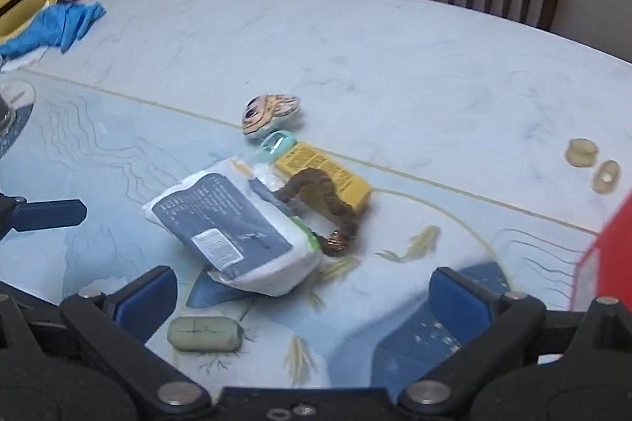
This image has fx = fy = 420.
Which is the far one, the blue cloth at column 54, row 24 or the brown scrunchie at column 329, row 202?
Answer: blue cloth
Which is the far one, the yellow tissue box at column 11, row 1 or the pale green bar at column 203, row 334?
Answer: yellow tissue box
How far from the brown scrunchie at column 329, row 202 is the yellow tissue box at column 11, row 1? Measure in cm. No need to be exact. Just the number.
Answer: 71
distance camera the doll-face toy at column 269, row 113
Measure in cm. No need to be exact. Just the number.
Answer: 38
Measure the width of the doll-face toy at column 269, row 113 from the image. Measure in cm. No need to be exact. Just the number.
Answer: 5
